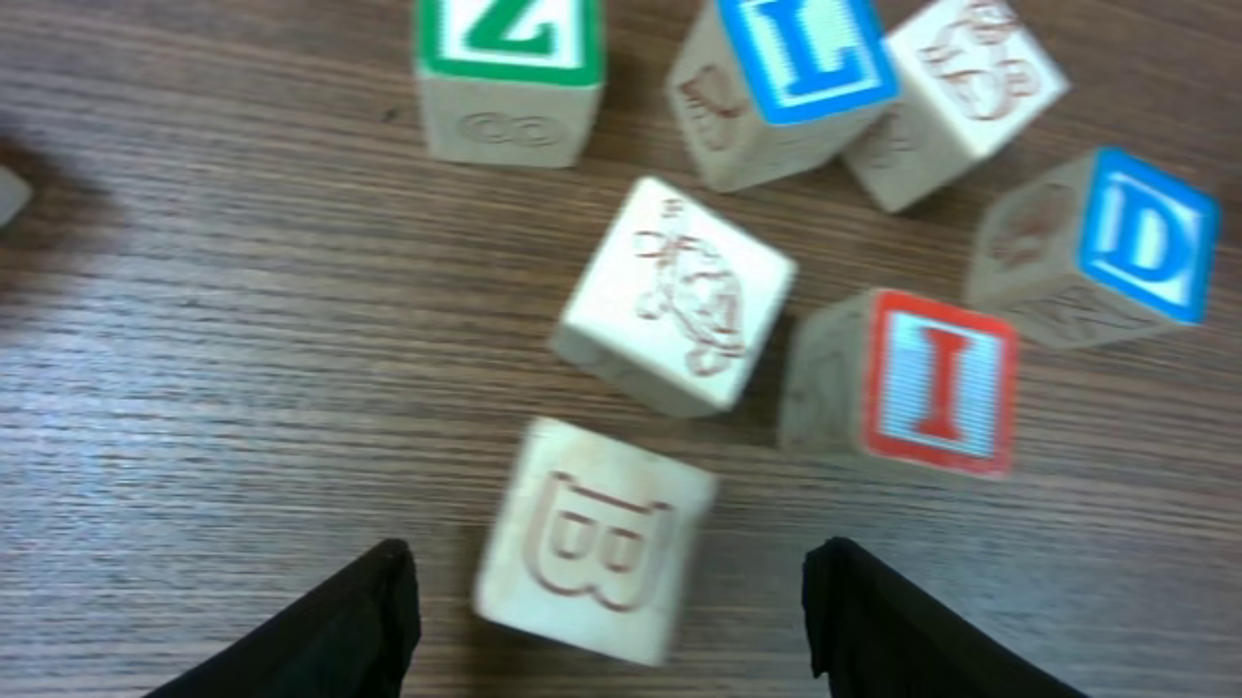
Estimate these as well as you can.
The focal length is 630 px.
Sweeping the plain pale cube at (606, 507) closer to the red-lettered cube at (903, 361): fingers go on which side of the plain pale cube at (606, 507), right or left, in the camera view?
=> left
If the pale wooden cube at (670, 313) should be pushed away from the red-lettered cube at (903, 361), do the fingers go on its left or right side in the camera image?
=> right
